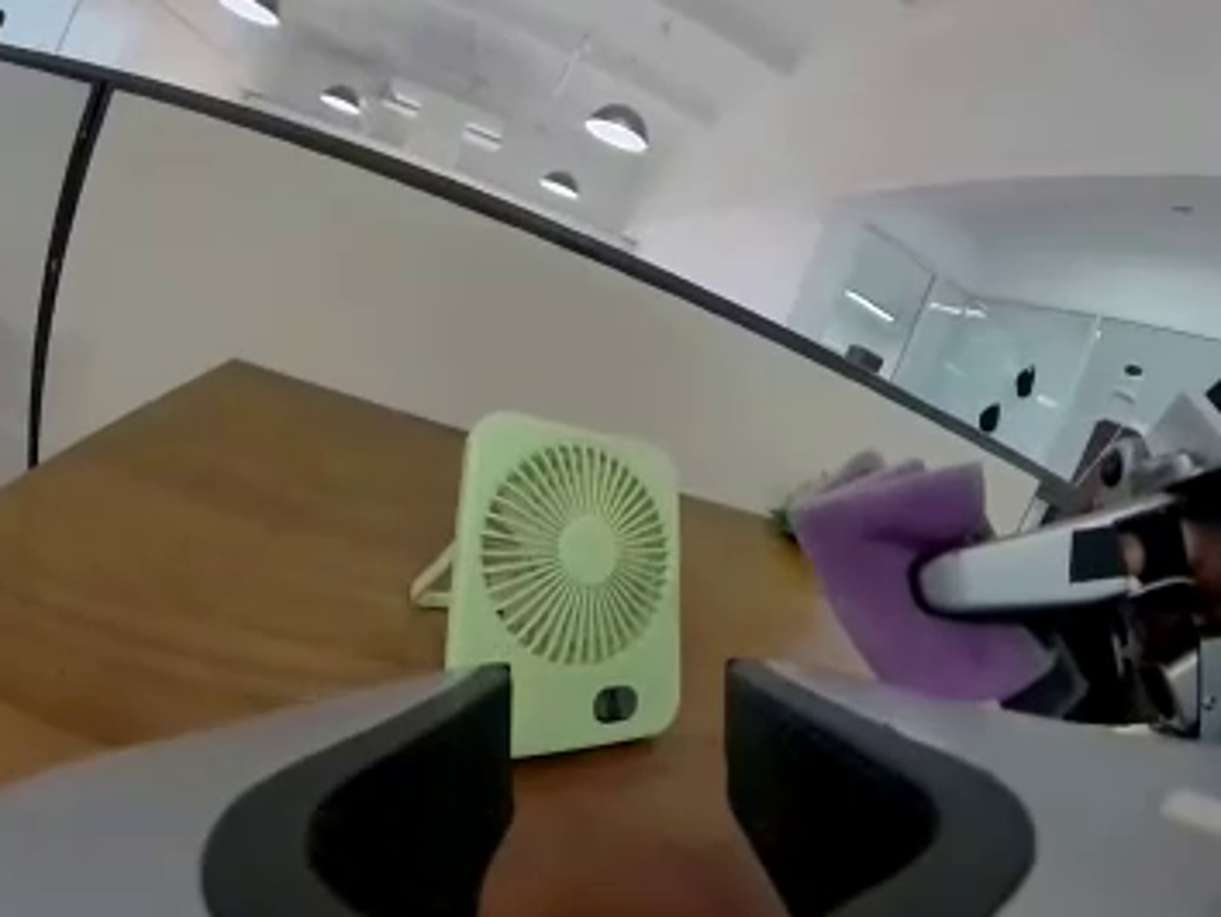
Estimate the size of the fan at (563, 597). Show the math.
Real span ≈ 16.5 cm
Edge pixels: (563, 425), (563, 753)
Span in pixels = 753 - 425 = 328 px
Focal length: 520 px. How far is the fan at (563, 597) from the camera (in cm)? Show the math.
Depth = focal length · real span / span in pixels = 520 · 16.5 / 328 = 26.2 cm
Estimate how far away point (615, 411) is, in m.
0.683
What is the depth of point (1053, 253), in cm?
315.4
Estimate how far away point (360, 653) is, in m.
0.236
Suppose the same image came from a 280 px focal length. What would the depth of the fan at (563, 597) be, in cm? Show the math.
Depth = focal length · real span / span in pixels = 280 · 16.5 / 328 = 14.1 cm
